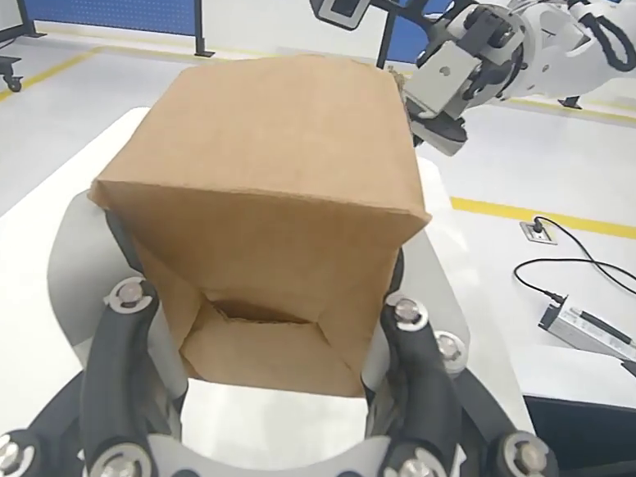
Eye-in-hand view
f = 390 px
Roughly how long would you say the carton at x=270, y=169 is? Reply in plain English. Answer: The maximum extent of the carton at x=270, y=169 is roughly 0.109 m.
